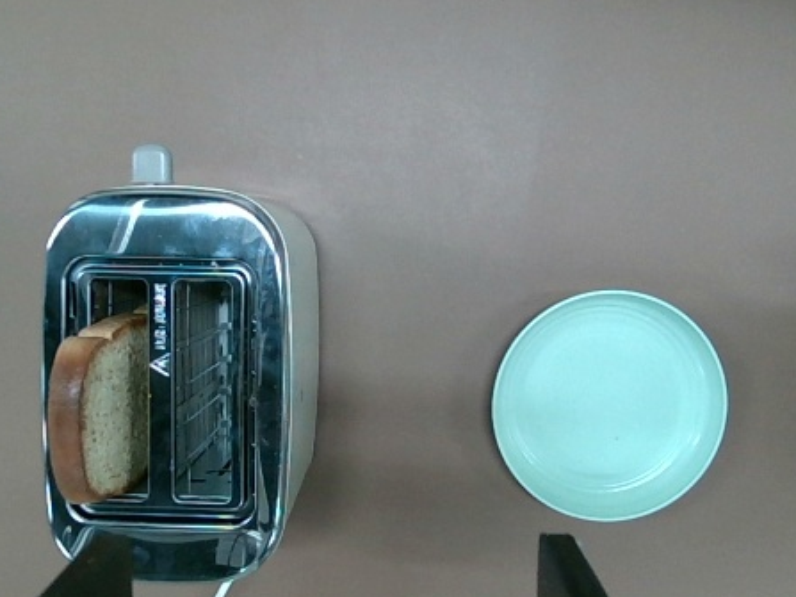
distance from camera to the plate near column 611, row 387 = 59.1 cm
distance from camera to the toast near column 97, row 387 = 38.9 cm
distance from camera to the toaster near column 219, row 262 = 41.1 cm
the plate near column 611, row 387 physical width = 19.7 cm
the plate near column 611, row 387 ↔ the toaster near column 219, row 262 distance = 35.9 cm
